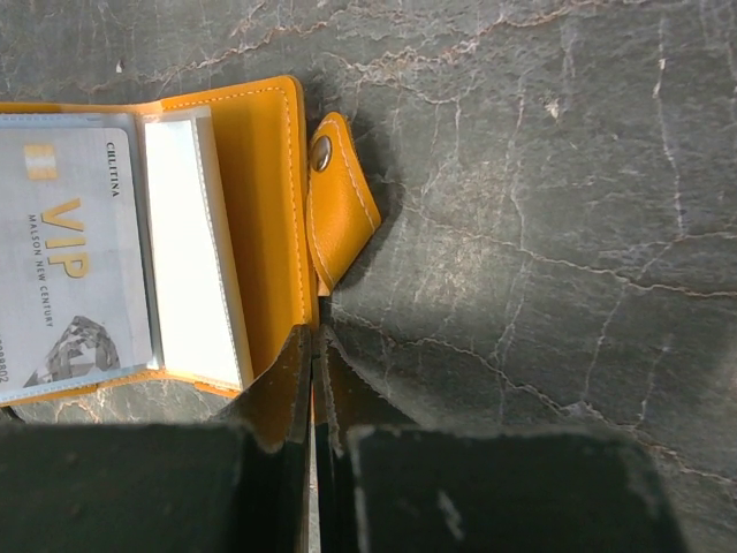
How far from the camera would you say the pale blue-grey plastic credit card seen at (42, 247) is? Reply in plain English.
I'd estimate 14.8 centimeters.
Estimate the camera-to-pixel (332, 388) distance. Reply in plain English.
Approximately 9.5 centimeters.
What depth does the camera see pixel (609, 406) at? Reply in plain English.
I'd say 11.4 centimeters.
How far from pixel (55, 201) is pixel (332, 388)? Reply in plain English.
That's roughly 11.6 centimeters.
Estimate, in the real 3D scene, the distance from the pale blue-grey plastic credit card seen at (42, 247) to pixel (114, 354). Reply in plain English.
The distance is about 4.3 centimeters.
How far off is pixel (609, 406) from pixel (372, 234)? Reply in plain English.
About 6.9 centimeters apart.
